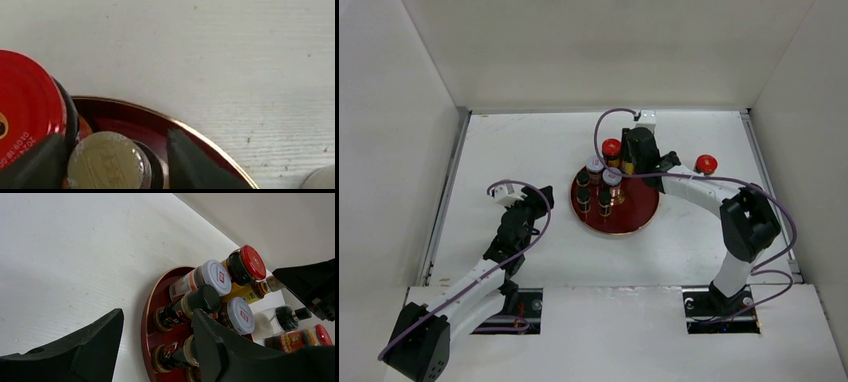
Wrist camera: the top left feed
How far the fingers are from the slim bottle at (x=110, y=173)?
1.3 centimeters
